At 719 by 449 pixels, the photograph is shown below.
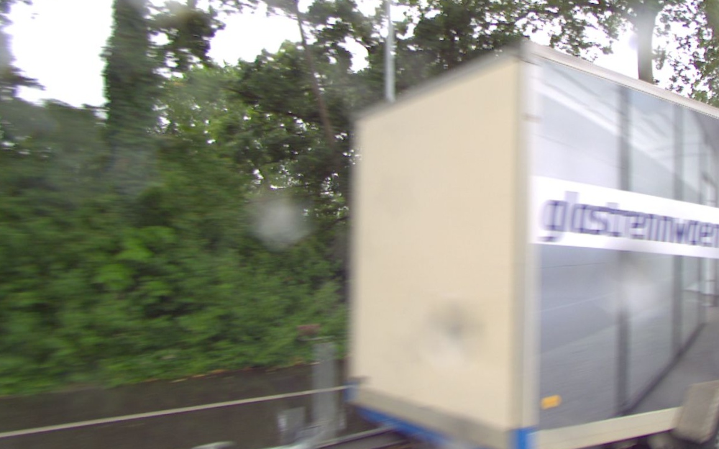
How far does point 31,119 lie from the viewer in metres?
8.72

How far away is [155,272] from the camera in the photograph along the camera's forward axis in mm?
8620

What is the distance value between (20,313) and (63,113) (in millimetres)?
2840

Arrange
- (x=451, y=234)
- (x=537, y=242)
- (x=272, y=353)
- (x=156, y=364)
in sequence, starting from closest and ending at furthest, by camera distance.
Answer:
(x=537, y=242) < (x=451, y=234) < (x=156, y=364) < (x=272, y=353)

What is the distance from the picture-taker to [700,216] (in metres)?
4.00

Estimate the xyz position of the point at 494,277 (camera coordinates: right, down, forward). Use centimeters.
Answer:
(78, 29, 345)

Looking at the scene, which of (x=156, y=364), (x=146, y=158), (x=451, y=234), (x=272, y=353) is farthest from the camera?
(x=146, y=158)

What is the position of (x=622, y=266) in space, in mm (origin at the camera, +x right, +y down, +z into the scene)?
(1588, 240, 3537)

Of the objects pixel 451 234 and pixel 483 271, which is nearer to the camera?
pixel 483 271

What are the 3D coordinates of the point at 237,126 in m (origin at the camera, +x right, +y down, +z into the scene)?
(-2.95, -2.30, 15.96)

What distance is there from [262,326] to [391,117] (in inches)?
206

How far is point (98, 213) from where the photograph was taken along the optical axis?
8092mm

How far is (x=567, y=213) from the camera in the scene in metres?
3.34

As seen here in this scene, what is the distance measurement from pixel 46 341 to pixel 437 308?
4.82 metres

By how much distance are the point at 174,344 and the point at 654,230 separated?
20.4 ft

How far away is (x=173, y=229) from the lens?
9160 millimetres

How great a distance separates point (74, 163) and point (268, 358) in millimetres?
3636

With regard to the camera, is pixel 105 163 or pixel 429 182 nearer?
pixel 429 182

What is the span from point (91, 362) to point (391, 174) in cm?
477

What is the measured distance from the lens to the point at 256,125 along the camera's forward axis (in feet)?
45.0

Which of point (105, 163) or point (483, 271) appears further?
point (105, 163)

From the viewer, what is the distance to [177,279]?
8.30 meters

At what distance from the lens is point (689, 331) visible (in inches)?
151
